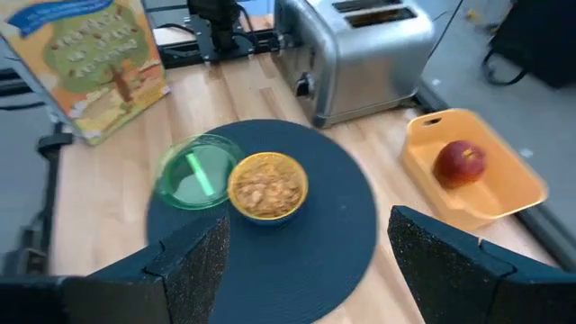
**I'd like to know the width of the yellow bowl.
[A] 645 mm
[B] 210 mm
[C] 368 mm
[D] 120 mm**
D

**Roughly how far is the red apple located at (x=461, y=160) from the yellow bowl located at (x=279, y=158) in the actual scene?
[A] 185 mm
[B] 295 mm**
B

